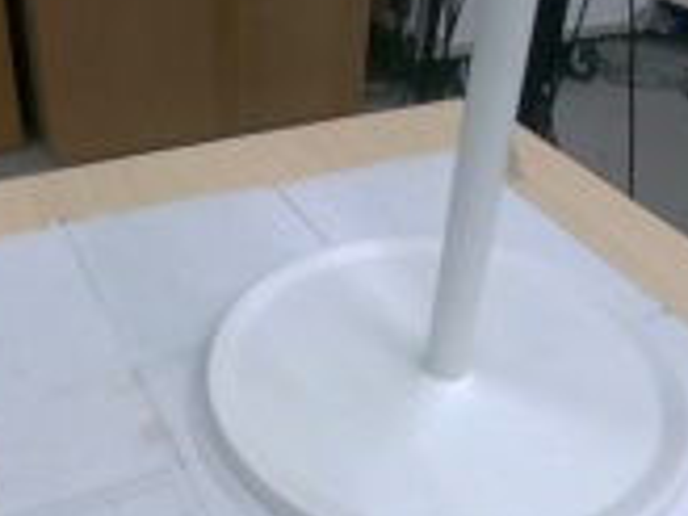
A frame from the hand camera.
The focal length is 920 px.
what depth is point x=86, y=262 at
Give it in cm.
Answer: Looks like 47.4 cm.
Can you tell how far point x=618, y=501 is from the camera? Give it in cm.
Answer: Depth: 34.2 cm.
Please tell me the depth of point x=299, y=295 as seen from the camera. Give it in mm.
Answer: The depth is 445 mm.
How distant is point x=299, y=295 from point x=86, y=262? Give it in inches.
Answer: My estimate is 4.7 in.
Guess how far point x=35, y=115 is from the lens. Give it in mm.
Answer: Approximately 1928 mm.
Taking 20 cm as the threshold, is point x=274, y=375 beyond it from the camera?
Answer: Yes.
